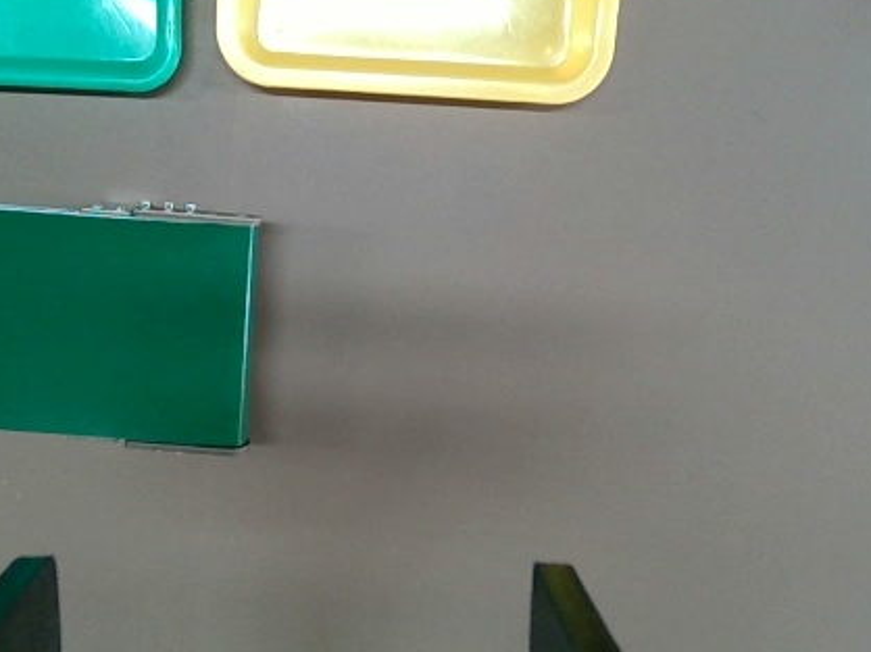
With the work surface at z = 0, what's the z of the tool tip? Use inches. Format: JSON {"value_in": 16.9}
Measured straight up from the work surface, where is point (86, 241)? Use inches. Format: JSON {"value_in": 2.7}
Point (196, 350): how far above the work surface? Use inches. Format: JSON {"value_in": 2.6}
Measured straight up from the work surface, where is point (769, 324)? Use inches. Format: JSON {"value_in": 0.0}
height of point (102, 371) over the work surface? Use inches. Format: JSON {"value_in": 2.7}
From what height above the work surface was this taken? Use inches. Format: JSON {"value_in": 22.8}
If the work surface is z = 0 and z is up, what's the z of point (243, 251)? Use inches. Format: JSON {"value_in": 2.6}
